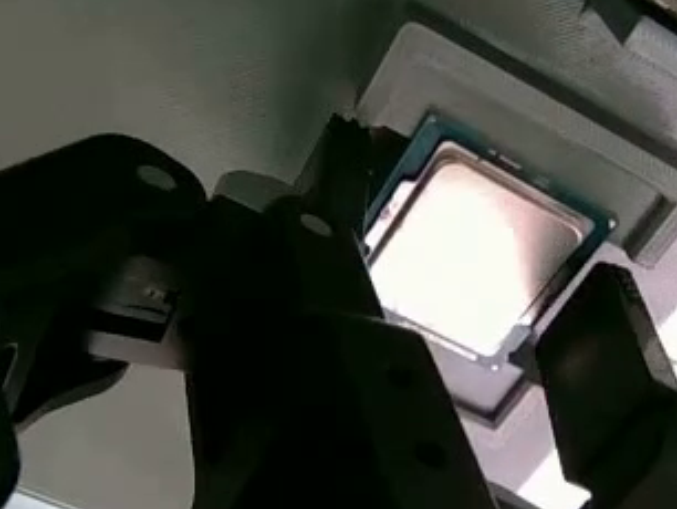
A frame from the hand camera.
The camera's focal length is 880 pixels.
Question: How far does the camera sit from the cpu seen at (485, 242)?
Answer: 5.7 in

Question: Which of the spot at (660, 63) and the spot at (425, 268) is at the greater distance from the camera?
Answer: the spot at (425, 268)

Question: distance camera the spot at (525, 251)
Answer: 5.7 in

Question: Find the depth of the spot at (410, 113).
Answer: 5.5 in

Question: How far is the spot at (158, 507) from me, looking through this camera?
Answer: 7.9 in

